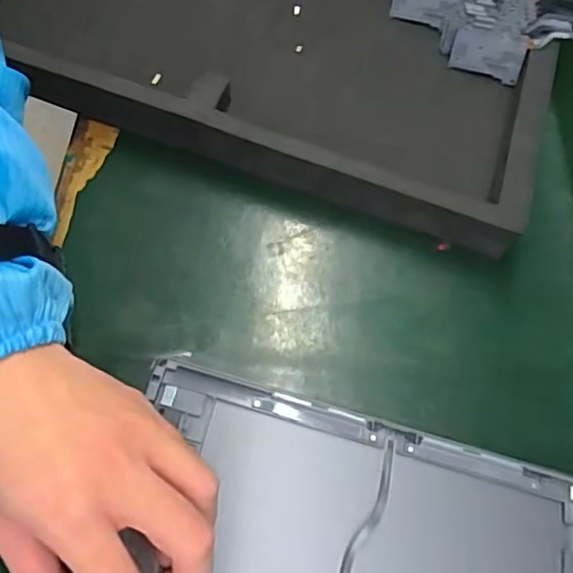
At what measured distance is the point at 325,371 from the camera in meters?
0.364

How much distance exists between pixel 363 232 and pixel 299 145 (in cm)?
7.2

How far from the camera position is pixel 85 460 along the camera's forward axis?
25.3 cm

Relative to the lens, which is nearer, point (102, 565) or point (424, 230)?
point (102, 565)

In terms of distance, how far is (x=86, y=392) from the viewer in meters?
0.274

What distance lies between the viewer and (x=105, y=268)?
14.73 inches

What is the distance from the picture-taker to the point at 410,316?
383 mm

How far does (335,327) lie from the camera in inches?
14.67

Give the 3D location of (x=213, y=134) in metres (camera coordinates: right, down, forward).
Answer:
(-0.048, -0.099, 0.381)

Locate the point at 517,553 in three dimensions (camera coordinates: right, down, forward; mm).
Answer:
(108, 122, 318)

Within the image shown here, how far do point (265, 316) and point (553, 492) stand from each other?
17.1 cm

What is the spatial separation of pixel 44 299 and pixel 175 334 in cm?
10.4

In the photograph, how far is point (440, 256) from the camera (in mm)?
398

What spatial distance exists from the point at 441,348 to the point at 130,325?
0.606 ft

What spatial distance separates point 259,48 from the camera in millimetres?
439

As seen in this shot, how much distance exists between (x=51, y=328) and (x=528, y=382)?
10.38 inches

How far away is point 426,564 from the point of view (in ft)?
1.026

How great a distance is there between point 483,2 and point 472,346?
0.816 feet

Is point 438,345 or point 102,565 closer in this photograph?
point 102,565

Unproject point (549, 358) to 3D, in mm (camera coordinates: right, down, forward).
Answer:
(152, 39, 373)
